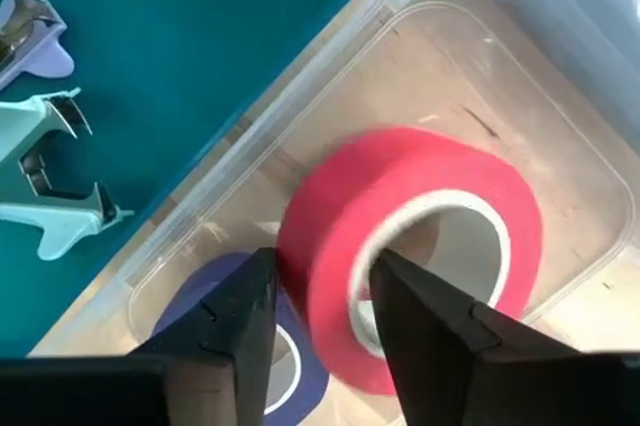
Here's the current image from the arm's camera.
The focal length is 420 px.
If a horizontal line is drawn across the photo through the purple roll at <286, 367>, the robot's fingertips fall above it.
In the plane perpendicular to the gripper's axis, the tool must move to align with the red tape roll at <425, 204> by 0.020 meters to the right and 0.019 meters up.
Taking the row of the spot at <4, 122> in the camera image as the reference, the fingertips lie below it.
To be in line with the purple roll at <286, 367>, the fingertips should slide 0.011 meters to the left.
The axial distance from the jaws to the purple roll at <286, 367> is 0.016 meters.
